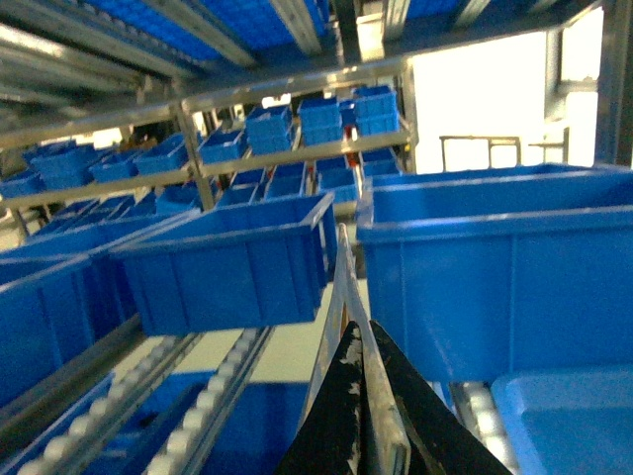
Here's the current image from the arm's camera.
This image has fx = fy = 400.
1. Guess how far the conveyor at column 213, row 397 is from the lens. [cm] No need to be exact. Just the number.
50
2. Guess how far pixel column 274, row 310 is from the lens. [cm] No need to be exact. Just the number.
66
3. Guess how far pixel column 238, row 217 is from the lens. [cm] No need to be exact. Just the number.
102
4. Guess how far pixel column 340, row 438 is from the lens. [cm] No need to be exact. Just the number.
6
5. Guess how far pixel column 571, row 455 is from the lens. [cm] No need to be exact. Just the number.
32
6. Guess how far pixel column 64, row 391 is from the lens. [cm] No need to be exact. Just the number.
54
